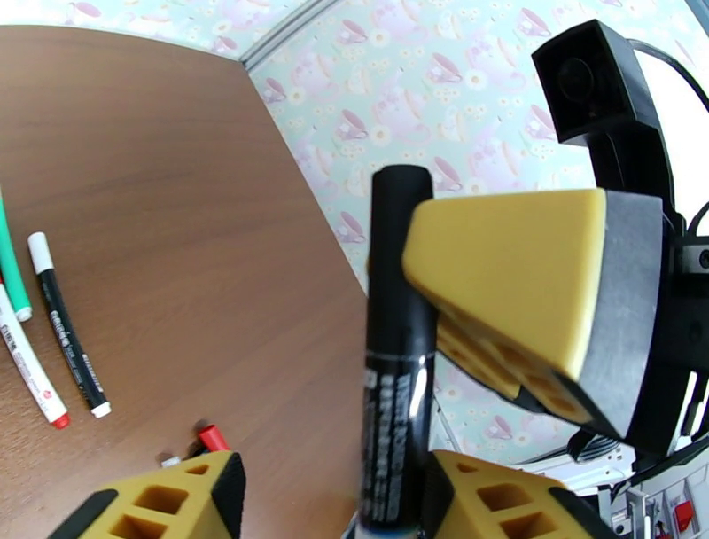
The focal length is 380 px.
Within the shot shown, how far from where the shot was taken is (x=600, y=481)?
0.954ft

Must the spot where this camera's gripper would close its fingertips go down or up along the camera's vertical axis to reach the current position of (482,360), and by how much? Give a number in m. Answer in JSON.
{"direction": "up", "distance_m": 0.028}

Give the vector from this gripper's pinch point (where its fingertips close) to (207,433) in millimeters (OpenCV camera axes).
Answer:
(-107, 75, 183)

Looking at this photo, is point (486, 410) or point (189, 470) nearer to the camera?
point (189, 470)

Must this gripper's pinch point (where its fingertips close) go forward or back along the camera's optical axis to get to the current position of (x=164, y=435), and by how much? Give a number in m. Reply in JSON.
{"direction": "forward", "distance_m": 0.163}

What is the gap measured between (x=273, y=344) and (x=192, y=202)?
18.0cm

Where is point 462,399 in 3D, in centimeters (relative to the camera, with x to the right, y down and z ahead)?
(24.6, 23.0, 67.8)

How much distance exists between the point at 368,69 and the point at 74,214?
56.1cm

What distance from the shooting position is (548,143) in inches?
20.42

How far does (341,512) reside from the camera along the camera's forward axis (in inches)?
14.40

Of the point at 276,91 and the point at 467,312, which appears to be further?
the point at 276,91

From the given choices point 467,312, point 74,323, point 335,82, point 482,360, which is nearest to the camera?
point 467,312

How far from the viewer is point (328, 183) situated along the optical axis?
2.262 ft

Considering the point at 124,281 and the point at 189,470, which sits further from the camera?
the point at 124,281

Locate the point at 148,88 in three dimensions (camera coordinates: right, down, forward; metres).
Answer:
(-0.240, -0.247, 0.381)

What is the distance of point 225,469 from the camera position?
78 millimetres

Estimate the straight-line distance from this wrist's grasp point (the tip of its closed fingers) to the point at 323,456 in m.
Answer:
0.332

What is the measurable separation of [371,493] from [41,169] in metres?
0.343

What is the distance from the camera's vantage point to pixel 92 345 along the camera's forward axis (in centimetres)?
23.4

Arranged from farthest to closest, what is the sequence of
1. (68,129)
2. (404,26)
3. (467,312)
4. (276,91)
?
(276,91) → (404,26) → (68,129) → (467,312)

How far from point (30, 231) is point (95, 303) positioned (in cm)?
8.4

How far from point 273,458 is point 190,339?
0.140 meters

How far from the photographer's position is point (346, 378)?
1.600 ft

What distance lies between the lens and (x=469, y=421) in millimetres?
683

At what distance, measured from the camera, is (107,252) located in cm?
27.4

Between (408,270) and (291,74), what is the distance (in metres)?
0.732

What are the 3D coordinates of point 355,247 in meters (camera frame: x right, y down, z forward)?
(0.036, -0.063, 0.698)
